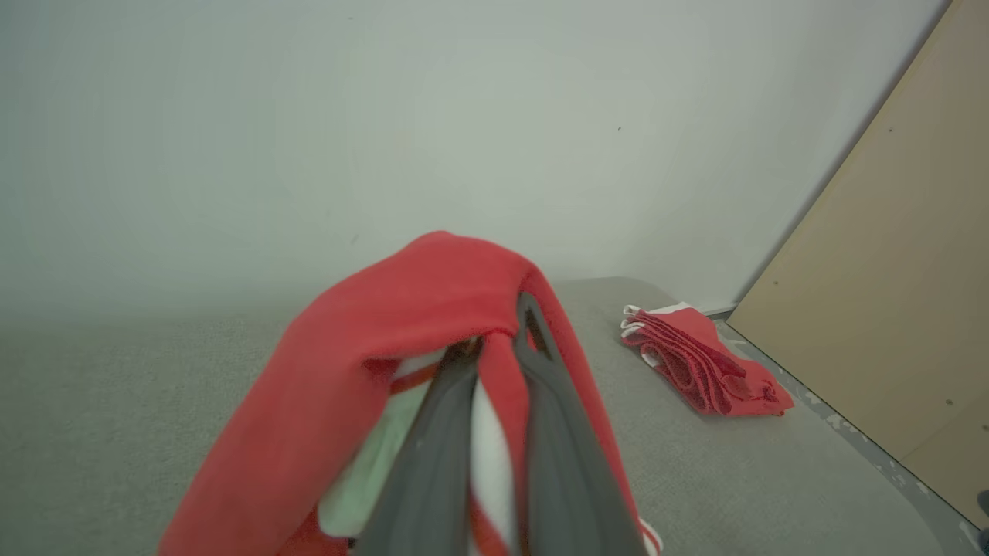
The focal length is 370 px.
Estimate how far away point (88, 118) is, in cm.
30.0
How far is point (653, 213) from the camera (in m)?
0.762
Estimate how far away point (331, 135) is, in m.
0.407
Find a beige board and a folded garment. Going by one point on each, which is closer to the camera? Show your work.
Beige board: at (911, 269), depth ≈ 88.1 cm
Folded garment: at (696, 362), depth ≈ 38.2 cm
Comparison: 38.2 < 88.1
Closer: folded garment
